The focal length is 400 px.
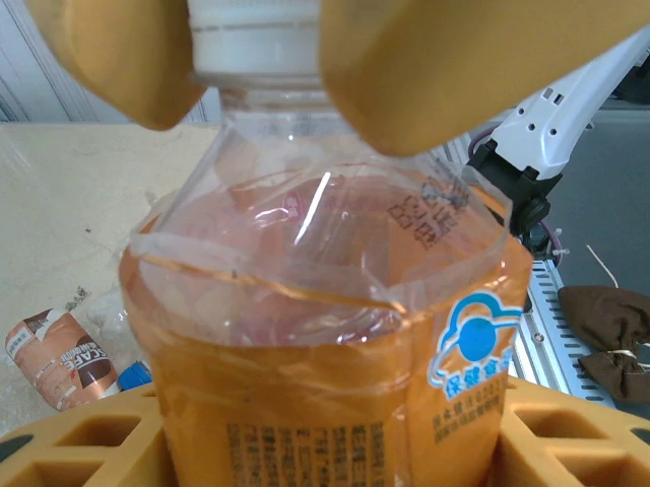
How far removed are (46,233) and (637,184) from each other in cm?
83.0

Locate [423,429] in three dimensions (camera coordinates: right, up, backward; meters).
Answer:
(0.013, -0.024, -0.050)

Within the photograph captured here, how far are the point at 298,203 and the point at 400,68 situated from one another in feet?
0.088

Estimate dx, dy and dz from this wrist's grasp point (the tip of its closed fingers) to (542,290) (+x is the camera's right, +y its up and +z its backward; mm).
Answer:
(263, -25, -374)

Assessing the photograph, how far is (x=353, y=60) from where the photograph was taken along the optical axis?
28mm

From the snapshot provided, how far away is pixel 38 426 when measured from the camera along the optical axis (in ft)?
0.221

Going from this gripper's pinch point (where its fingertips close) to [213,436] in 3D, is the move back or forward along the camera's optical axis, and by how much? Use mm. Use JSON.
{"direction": "back", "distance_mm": 44}

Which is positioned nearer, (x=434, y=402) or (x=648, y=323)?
(x=434, y=402)

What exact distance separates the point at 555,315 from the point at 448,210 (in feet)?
1.550

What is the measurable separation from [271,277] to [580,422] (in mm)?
60

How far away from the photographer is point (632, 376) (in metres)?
0.383

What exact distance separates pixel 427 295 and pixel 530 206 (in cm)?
38.8

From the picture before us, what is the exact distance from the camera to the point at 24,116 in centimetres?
69.1

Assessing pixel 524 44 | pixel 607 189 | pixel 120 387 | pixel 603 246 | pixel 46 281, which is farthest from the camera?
pixel 607 189

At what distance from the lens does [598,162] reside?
0.613 meters

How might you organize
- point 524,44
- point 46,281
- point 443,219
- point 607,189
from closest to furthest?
point 524,44 < point 443,219 < point 46,281 < point 607,189

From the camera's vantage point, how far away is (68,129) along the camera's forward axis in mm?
621

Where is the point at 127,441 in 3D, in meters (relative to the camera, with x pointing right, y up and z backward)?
(-0.030, -0.032, -0.062)

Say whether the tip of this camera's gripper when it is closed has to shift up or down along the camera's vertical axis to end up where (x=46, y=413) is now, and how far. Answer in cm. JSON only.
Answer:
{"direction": "down", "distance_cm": 12.9}

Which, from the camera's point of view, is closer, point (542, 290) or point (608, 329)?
point (608, 329)

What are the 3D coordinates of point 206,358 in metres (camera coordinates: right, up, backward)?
(-0.014, -0.014, -0.047)

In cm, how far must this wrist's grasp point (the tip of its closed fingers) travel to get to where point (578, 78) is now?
34.6

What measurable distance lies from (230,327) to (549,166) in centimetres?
38.5

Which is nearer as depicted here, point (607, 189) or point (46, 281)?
point (46, 281)

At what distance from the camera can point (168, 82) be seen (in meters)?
0.048

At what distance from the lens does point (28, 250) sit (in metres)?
0.481

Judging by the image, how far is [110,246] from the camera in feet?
1.600
